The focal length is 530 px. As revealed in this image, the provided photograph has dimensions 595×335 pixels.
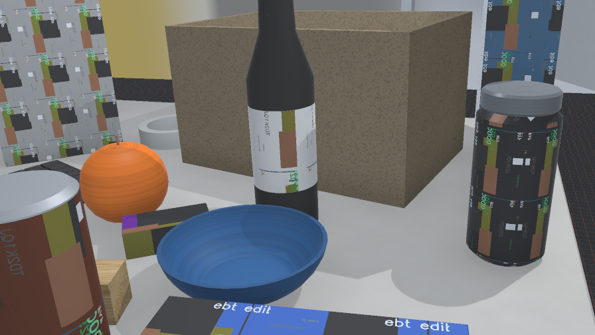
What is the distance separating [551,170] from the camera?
38.6cm

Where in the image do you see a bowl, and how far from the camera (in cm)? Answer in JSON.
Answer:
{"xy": [243, 253], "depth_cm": 44.1}

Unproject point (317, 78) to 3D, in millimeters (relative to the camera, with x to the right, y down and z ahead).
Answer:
(20, -89, 526)

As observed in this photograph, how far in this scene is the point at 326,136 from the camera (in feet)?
1.78

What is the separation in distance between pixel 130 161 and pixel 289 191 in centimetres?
15.0

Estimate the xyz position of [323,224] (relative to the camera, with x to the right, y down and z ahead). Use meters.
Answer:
(0.025, 0.054, 0.497)

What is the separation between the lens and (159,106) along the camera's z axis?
96.3cm

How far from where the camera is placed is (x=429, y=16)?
0.64m

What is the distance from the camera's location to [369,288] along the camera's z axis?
1.299ft

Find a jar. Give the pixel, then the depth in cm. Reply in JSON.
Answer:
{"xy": [513, 171], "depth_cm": 38.1}

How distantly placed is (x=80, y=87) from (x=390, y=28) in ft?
1.35

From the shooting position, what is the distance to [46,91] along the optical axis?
2.229 ft

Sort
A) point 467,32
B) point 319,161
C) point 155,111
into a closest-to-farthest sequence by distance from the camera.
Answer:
point 319,161, point 467,32, point 155,111

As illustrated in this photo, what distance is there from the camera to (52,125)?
69.6 cm

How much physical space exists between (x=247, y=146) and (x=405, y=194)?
0.19m

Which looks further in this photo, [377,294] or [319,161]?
[319,161]

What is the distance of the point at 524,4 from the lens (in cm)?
41.8

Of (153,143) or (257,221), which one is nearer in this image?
(257,221)

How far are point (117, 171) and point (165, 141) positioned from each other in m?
0.25
